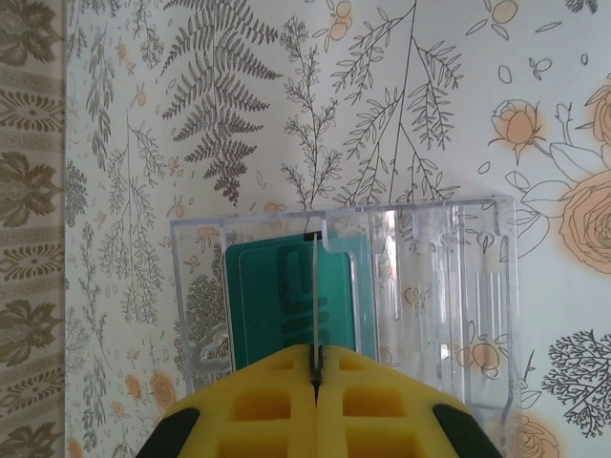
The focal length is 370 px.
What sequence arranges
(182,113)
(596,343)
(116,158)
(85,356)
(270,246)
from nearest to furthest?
(270,246)
(596,343)
(182,113)
(116,158)
(85,356)

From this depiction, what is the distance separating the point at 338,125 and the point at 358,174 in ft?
0.09

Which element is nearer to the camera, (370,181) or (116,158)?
(370,181)

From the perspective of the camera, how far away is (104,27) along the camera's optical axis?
0.29m

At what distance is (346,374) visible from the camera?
0.07 metres

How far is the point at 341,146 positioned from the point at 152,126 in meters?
0.15

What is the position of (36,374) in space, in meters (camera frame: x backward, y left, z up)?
(-0.387, 0.286, -0.153)

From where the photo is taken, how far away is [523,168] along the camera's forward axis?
15.8cm

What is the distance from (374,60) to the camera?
7.26 inches

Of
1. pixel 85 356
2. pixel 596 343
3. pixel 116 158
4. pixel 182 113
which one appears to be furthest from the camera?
pixel 85 356

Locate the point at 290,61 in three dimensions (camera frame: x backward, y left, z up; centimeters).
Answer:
(-20.8, 1.0, 9.4)

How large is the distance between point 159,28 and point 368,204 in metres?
0.20

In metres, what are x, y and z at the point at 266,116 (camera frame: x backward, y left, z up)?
(-0.219, 0.025, 0.067)

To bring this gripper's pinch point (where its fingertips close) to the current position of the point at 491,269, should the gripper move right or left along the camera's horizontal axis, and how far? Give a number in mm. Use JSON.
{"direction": "right", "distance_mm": 81}

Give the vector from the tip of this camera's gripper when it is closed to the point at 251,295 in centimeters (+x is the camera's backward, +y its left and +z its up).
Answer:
(-3.0, 2.1, 1.3)

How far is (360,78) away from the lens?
189 millimetres

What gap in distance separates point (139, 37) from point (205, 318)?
8.19 inches

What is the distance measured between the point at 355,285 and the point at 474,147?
0.279 feet

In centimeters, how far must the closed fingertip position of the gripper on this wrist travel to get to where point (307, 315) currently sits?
3.4

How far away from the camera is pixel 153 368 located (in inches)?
11.73

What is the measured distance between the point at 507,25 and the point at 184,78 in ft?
0.63

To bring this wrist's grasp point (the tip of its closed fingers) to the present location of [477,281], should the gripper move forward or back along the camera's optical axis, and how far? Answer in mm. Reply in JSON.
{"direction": "forward", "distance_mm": 77}

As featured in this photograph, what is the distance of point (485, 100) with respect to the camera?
0.16m

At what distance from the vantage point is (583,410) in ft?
0.51

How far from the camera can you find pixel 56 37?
1.108 ft

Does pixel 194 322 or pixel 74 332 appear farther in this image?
pixel 74 332

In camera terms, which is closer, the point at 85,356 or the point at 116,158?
the point at 116,158
